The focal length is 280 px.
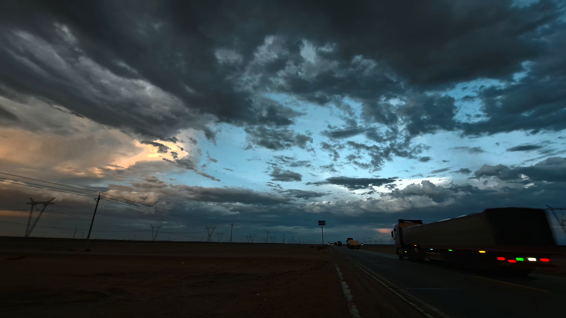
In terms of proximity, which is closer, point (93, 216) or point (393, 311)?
point (393, 311)

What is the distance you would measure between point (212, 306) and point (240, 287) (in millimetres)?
4403

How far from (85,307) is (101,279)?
8175 mm

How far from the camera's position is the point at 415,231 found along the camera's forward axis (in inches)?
1222

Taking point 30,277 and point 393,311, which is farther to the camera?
point 30,277

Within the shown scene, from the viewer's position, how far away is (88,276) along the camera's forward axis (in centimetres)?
1838

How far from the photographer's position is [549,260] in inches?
624

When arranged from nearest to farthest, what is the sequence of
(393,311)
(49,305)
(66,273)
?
(393,311), (49,305), (66,273)

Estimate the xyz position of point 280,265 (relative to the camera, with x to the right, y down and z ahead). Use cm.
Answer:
(-21, 1019, 2648)

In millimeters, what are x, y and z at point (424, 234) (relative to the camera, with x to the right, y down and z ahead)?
(14490, 7711, 28234)

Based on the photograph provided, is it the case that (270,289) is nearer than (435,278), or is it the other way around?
(270,289)

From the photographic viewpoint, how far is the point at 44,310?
9695 millimetres

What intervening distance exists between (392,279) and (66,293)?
631 inches

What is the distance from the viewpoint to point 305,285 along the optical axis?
1348 centimetres

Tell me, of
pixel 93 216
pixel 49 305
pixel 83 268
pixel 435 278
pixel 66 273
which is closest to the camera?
pixel 49 305

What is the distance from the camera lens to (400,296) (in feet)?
34.1

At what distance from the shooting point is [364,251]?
242 ft

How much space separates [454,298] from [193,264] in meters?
23.9

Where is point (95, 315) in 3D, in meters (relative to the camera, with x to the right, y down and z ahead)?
(-6.10, 5.12, 9.02)

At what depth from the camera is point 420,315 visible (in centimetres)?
753

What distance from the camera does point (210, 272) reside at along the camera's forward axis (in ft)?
68.6

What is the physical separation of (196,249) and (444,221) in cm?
5989

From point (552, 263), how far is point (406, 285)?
33.0 feet
